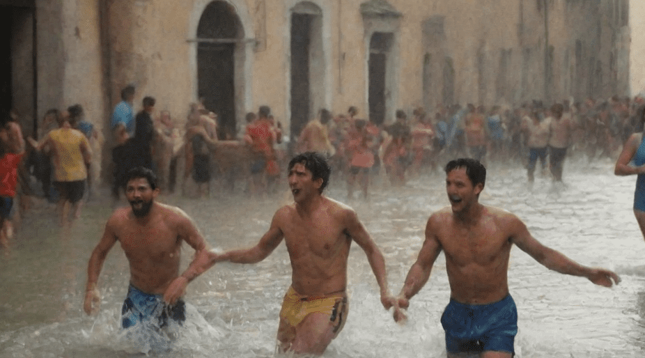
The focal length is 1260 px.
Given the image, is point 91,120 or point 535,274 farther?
point 91,120

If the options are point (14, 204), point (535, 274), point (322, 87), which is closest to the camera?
point (535, 274)

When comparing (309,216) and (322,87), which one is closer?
(309,216)

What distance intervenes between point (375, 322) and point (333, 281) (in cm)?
180

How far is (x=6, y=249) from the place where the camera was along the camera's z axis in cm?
1246

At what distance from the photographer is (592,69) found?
43.7 metres

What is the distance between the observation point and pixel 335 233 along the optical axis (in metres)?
6.72

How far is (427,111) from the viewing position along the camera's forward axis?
28.2 metres

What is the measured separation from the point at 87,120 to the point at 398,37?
9888mm

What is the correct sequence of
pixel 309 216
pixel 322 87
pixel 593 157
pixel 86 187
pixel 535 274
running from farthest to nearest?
pixel 593 157 → pixel 322 87 → pixel 86 187 → pixel 535 274 → pixel 309 216

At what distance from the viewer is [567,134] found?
67.5 feet

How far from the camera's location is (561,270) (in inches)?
244

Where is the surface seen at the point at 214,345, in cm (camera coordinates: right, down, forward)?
(-66, 101, 761)

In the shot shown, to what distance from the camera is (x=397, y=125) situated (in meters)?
20.2

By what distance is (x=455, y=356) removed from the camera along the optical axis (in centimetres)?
648

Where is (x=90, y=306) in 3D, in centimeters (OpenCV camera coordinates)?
(-129, 71, 698)

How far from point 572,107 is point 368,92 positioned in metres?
11.6

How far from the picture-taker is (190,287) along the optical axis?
1022 centimetres

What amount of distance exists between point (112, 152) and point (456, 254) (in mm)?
11079

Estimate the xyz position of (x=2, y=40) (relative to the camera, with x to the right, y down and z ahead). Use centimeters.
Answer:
(-473, -205, 1850)

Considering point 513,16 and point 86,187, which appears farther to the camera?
point 513,16

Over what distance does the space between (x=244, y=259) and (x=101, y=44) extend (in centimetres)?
1261

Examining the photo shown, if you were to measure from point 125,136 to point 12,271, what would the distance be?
5.65 metres
